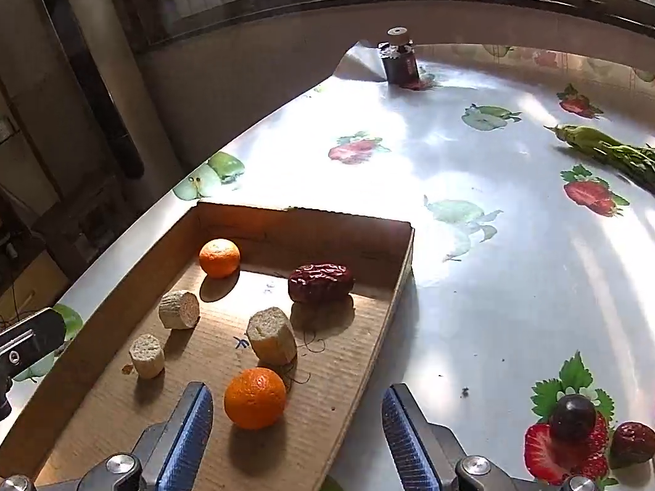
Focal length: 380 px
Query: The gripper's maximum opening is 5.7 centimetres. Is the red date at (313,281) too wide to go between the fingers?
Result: No.
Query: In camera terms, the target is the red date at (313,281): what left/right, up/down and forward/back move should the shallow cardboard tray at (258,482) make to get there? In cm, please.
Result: Right: 3 centimetres; up: 11 centimetres; forward: 6 centimetres.
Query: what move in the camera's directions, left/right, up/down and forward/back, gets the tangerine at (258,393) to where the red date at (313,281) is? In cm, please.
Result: Right: 3 centimetres; up: 6 centimetres; forward: 5 centimetres.
